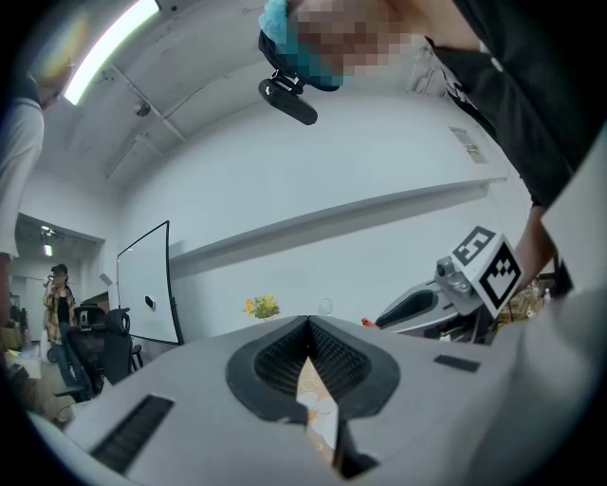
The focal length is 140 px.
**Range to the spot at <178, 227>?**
Close to 98.9 cm.

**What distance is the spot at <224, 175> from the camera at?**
It's 102.1 cm away.

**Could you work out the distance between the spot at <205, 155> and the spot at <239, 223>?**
roughly 93.3 cm

